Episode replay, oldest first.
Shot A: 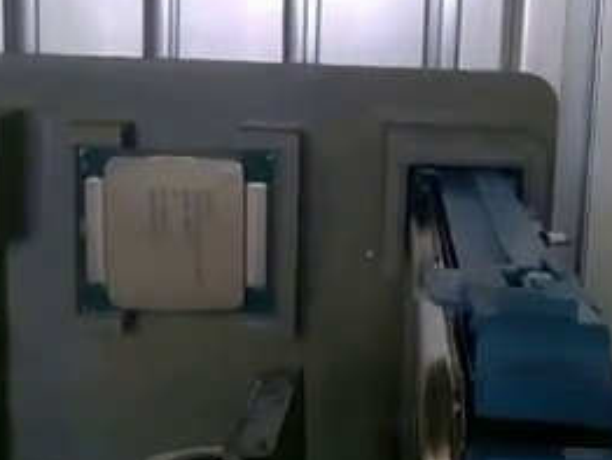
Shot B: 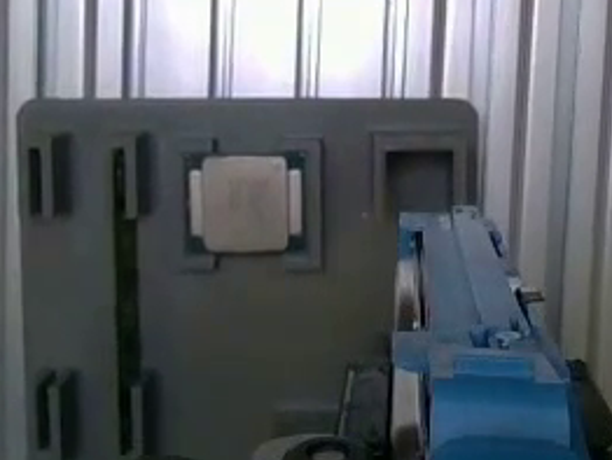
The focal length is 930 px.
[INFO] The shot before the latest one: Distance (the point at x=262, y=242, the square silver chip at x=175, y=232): 1 in
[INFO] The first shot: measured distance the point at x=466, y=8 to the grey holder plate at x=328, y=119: 2 in
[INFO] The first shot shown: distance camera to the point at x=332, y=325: 10 in
